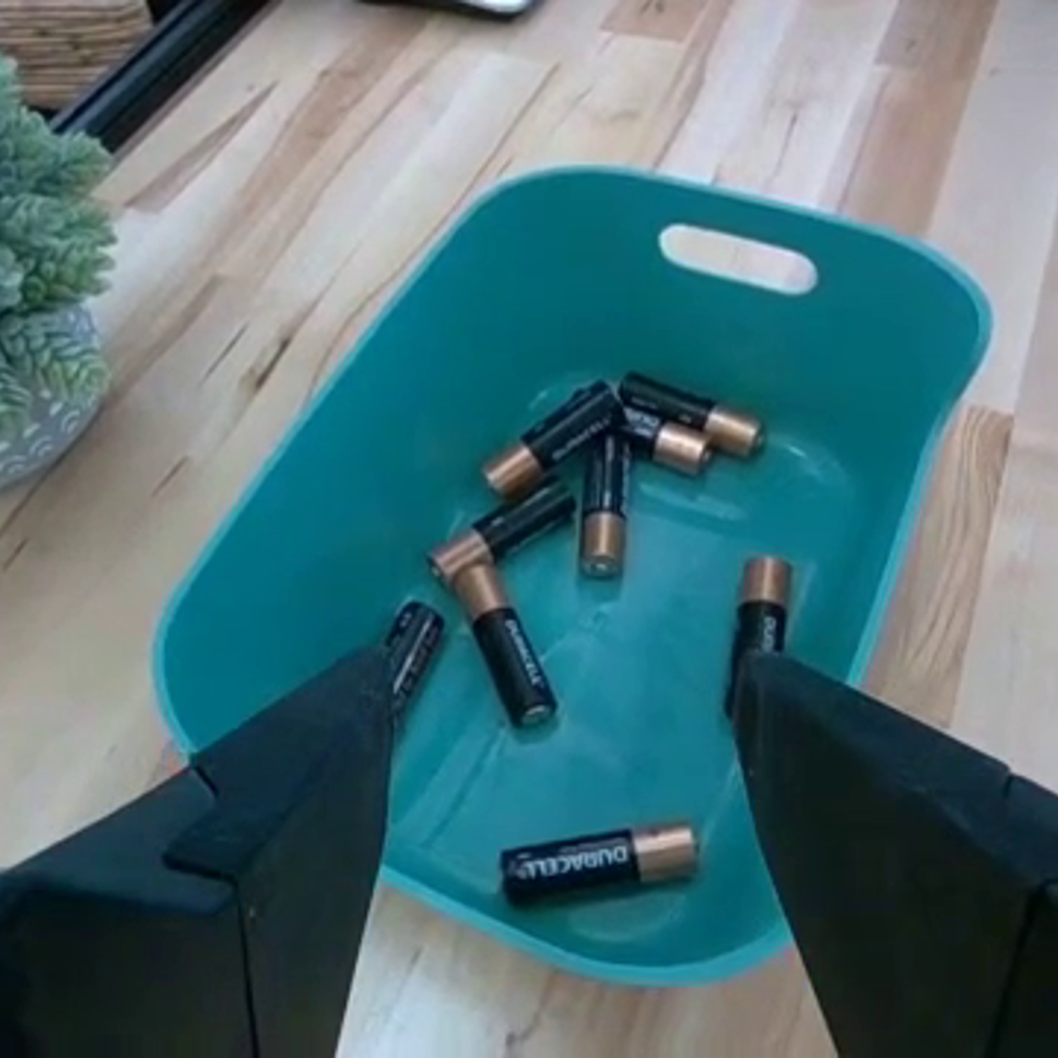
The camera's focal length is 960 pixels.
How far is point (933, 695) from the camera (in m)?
0.268
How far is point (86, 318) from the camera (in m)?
0.330
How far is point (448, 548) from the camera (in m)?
0.290
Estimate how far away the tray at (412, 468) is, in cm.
26.7
